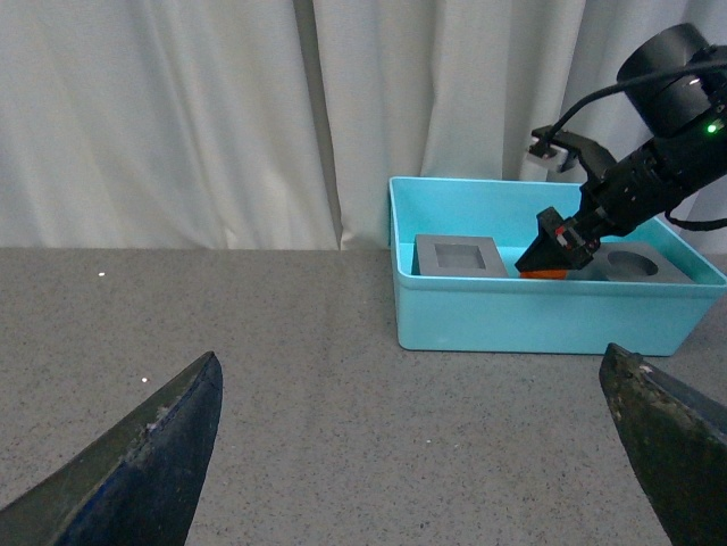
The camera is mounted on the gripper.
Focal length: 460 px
Q1. Depth reading at the point at (707,528) in inches? Number only.
A1. 2.9

Q2. Along the viewing direction, how far away is the point at (602,42) in inches? Number only.
A2. 21.2

Q3. Depth check: is the point at (327,98) in front of the point at (573,429) from the camera's point of view? True or false?
A3. false

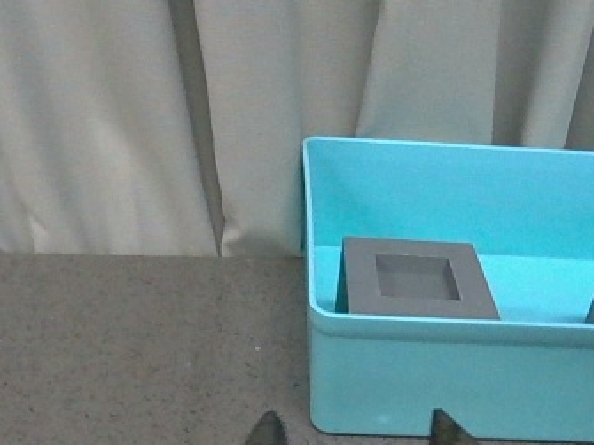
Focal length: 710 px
Q4. Depth reading at the point at (234,245) in inches? Number only.
A4. 23.3

Q5. Along the viewing direction, how far away is the point at (477,337) in inches? Number only.
A5. 15.0

Q6. Depth check: is the point at (580,130) in front of the point at (369,249) from the camera's point of view? True or false?
A6. false

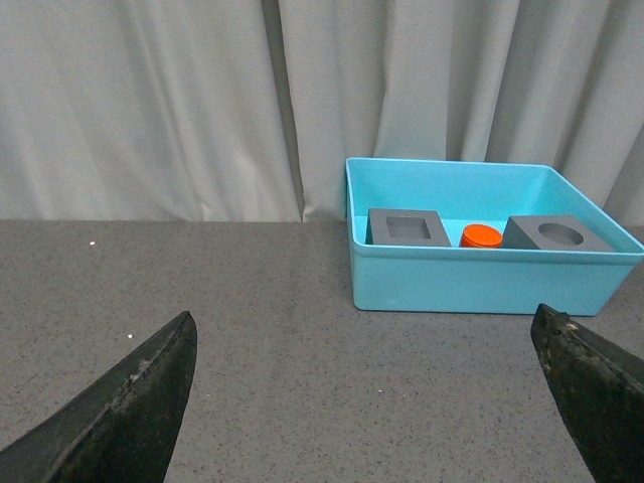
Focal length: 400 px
Q7. Depth reading at the point at (246,252) in inches? Number only.
A7. 22.9

Q8. Along the viewing direction, how far away is the point at (249,109) in inches? Number only.
A8. 21.7

Q9. Depth check: is the point at (418,409) in front of the point at (566,248) from the camera's point of view? True or false?
A9. true

